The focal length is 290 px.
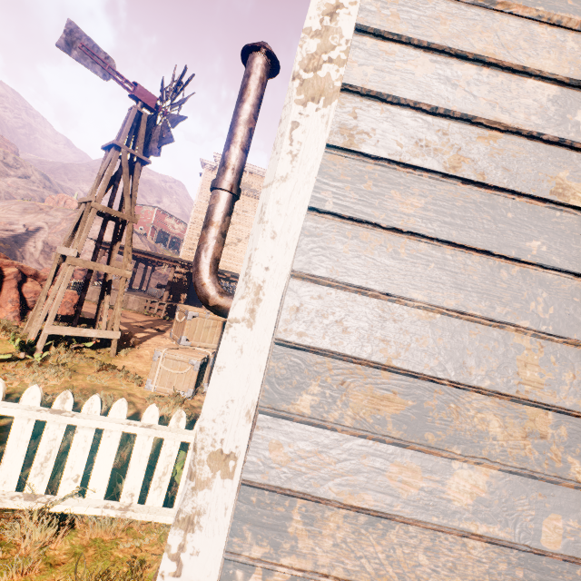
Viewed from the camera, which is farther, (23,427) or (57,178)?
(57,178)

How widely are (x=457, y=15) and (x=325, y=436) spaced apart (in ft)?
4.80

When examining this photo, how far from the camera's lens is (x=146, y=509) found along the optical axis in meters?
2.65

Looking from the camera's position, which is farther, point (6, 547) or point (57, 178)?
point (57, 178)

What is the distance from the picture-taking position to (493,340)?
36.3 inches

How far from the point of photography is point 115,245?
27.8 ft

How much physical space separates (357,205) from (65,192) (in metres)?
87.6

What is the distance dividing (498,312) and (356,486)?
0.69 metres

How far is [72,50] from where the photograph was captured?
22.3ft

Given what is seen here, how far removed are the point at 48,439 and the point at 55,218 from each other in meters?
38.6

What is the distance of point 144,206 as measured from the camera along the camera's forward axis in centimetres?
5119

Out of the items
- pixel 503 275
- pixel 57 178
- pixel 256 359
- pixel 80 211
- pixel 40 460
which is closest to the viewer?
pixel 256 359

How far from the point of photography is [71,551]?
233 centimetres

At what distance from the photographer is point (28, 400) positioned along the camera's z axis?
254 centimetres

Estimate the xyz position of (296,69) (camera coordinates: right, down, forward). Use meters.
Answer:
(0.02, -0.71, 0.93)

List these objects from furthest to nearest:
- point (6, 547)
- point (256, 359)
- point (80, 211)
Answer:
point (80, 211) → point (6, 547) → point (256, 359)

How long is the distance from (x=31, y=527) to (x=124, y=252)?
21.7ft

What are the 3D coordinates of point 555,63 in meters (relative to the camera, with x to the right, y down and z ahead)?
(0.89, -0.77, 0.98)

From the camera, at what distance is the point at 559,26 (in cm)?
101

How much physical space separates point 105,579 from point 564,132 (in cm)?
362

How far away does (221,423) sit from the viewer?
853 millimetres

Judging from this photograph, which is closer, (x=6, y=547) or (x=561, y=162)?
(x=561, y=162)

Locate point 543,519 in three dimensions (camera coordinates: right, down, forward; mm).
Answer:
(766, 694, 880)
